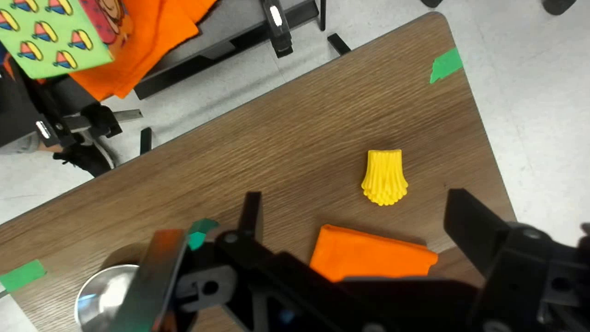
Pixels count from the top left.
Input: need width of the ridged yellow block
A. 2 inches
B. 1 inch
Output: A
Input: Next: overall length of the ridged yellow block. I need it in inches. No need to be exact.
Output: 3 inches
